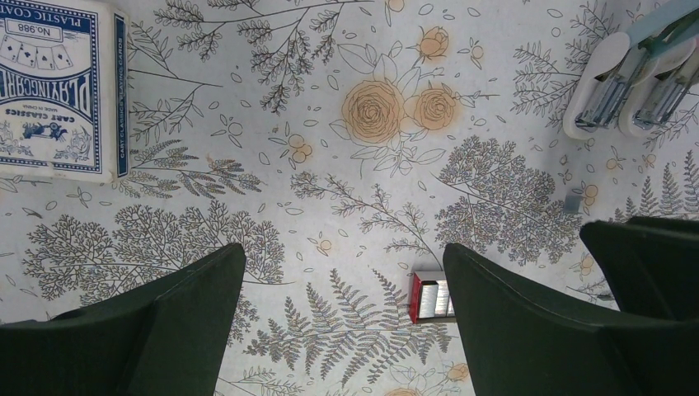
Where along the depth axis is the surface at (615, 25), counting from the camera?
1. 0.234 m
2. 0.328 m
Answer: 1
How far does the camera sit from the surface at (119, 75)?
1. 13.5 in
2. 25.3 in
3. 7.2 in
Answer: 3
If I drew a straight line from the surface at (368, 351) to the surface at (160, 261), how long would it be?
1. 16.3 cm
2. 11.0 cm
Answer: 1
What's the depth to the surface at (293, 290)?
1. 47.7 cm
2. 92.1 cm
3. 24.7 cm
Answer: 3
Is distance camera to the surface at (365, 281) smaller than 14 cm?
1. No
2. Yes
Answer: 1
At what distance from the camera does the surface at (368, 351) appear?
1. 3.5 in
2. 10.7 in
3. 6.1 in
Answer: 2
